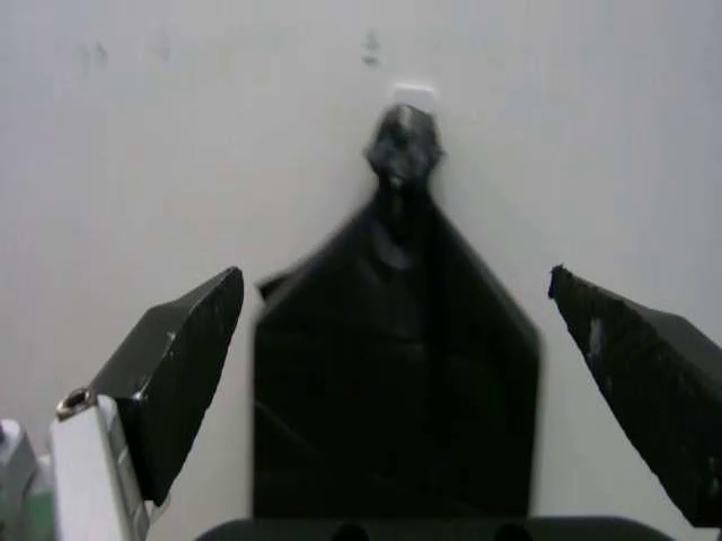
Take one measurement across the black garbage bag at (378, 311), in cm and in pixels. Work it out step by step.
Physical size ≈ 26.8 cm
Opposite edges: (263, 311), (520, 311)
Size in the image = 520 - 263 = 257 px
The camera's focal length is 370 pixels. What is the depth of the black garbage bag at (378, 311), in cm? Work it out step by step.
Depth = focal length · physical size / size in the image = 370 · 26.8 / 257 = 38.6 cm
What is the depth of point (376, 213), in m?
0.390
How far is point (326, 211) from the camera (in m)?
0.432
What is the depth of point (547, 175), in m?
0.372
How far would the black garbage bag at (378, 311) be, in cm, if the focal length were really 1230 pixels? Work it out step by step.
Depth = focal length · physical size / size in the image = 1230 · 26.8 / 257 = 128.3 cm
